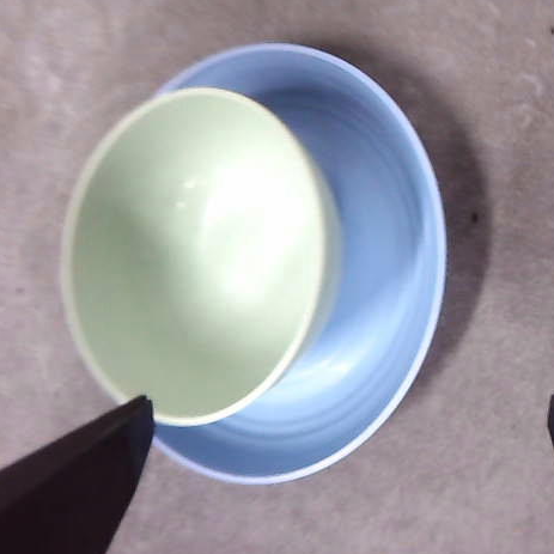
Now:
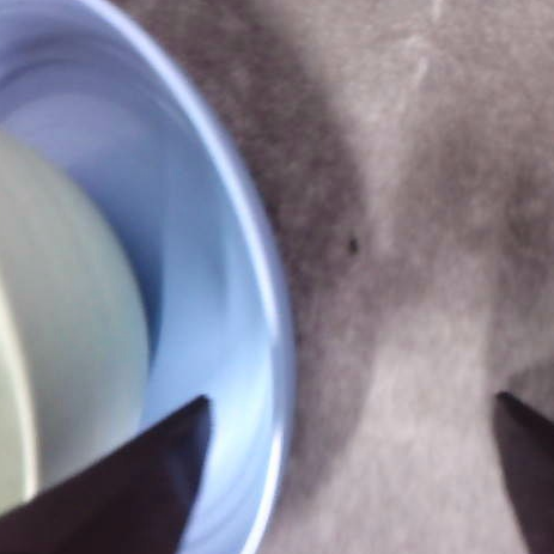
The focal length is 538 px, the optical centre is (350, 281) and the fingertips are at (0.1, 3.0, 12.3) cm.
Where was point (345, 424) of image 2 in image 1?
[457, 331]
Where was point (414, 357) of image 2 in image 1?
[510, 283]
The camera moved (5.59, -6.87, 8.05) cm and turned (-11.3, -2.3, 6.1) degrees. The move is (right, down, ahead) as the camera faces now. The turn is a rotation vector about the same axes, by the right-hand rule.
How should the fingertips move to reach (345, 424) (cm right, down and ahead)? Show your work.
In image 1: (457, 331)
Lens distortion: small
With the camera's turn undone = (457, 331) rotated by (11.3, 2.3, -6.1) degrees = (479, 212)
Parallax in y = 212 − 424 = -212 px
Pixels from centre = 212 − 281 = -69 px
Depth = (focal length × move down − pixels from centre × move ahead) ÷ parallax = (538 × (-6.87) − (-69) × 8.05) ÷ (-212) = (-3696.06 − (-555.45)) ÷ (-212) = -3140.61 ÷ (-212) = 14.8 cm
Right of the camera = (x − centre x) × depth ÷ focal length = (345 − 350) × 14.8 ÷ 538 = -0.1 cm
Down from the camera = (y − centre y) × depth ÷ focal length = (424 − 281) × 14.8 ÷ 538 = 3.9 cm
Offset = (right, down, depth) − fingertips = (-0.1, 3.9, 14.8) − (0.1, 3.0, 12.3) = (-0.2, 0.9, 2.5) cm
If I closed now, would that point be between the fingertips? no
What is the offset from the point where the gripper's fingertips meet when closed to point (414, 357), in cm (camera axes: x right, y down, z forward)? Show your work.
In image 1: (510, 283)
Lens distortion: small
With the camera's turn undone = (510, 283) rotated by (11.3, 2.3, -6.1) degrees = (531, 156)
Parallax in y = 156 − 357 = -201 px
Pixels from centre = 156 − 281 = -125 px
Depth = (focal length × move down − pixels from centre × move ahead) ÷ parallax = (538 × (-6.87) − (-125) × 8.05) ÷ (-201) = (-3696.06 − (-1006.25)) ÷ (-201) = -2689.81 ÷ (-201) = 13.4 cm
Right of the camera = (x − centre x) × depth ÷ focal length = (414 − 350) × 13.4 ÷ 538 = 1.6 cm
Down from the camera = (y − centre y) × depth ÷ focal length = (357 − 281) × 13.4 ÷ 538 = 1.9 cm
Offset = (right, down, depth) − fingertips = (1.6, 1.9, 13.4) − (0.1, 3.0, 12.3) = (1.5, -1.1, 1.1) cm
If I closed now, would that point be between the fingertips? maybe
